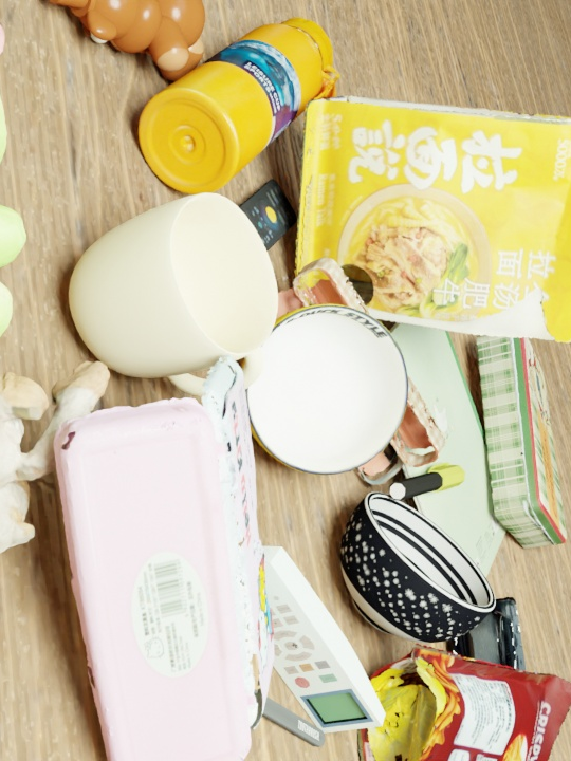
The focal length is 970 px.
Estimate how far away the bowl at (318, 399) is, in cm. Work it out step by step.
Edge pixels: (328, 305), (328, 474)
Actual span across the line of sight: about 11.9 cm
Span in pixels = 474 - 305 = 169 px
Depth = focal length * actual span / span in pixels = 970 * 11.9 / 169 = 68.3 cm
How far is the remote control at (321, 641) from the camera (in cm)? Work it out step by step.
Edge pixels: (263, 549), (379, 726)
Actual span across the line of sight: about 13.4 cm
Span in pixels = sqrt((379 - 263)^2 + (726 - 549)^2) = 212 px
Depth = focal length * actual span / span in pixels = 970 * 13.4 / 212 = 61.3 cm
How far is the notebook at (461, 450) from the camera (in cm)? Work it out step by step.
Edge pixels: (434, 328), (485, 575)
Actual span across the line of sight: about 22.6 cm
Span in pixels = sqrt((485 - 434)^2 + (575 - 328)^2) = 252 px
Depth = focal length * actual span / span in pixels = 970 * 22.6 / 252 = 87.0 cm
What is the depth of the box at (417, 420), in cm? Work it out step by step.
Edge pixels: (311, 262), (416, 466)
Actual span across the line of sight: about 17.6 cm
Span in pixels = sqrt((416 - 311)^2 + (466 - 262)^2) = 229 px
Depth = focal length * actual span / span in pixels = 970 * 17.6 / 229 = 74.6 cm
